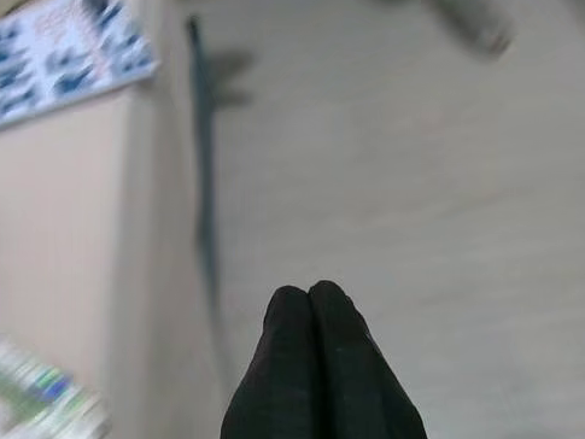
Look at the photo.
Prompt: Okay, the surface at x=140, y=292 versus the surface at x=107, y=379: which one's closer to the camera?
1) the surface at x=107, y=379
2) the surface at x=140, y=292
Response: 1)

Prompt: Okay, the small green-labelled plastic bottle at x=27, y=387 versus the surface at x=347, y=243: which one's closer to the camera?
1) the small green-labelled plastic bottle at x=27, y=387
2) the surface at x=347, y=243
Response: 1)

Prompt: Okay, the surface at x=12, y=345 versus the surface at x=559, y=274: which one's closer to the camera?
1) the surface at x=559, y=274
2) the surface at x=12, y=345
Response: 2)

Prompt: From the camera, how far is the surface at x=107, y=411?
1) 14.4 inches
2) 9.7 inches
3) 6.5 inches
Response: 1)

